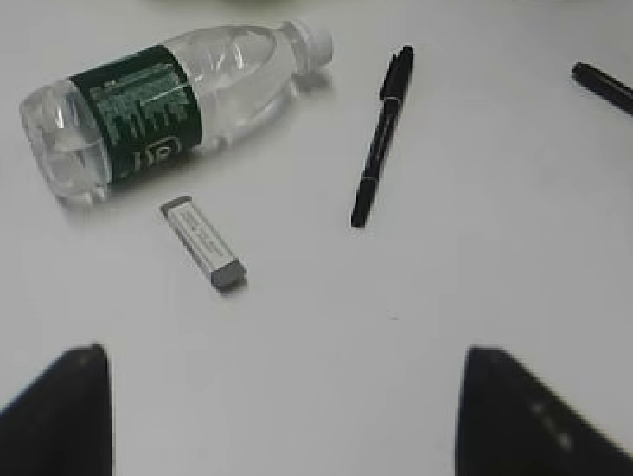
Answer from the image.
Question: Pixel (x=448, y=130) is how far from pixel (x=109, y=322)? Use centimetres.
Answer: Roughly 22.0 cm.

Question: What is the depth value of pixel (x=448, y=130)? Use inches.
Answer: Roughly 19.3 in.

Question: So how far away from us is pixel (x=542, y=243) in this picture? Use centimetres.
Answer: Roughly 44.4 cm.

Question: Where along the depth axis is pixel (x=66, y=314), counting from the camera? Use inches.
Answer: Roughly 15.8 in.

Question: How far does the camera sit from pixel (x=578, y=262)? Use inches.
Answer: Roughly 17.2 in.

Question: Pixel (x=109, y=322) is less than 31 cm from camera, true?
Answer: No.

